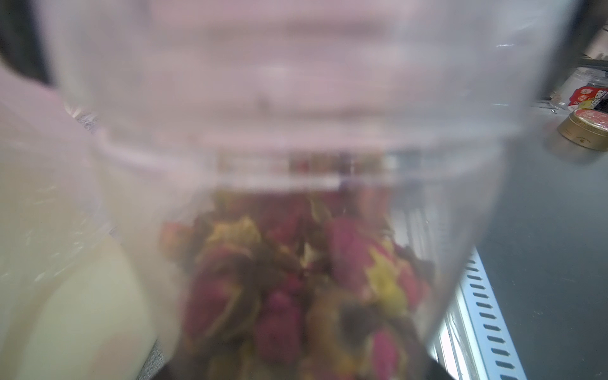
The camera is separated from point (151, 347) by 228 millimetres.
Of point (511, 359) and point (501, 291), the one nearer the lens is point (511, 359).
Between point (123, 329) and point (493, 236), the nearer to the camera turns out to be point (123, 329).
The estimated depth of point (491, 285) from the camera is 285 millimetres.
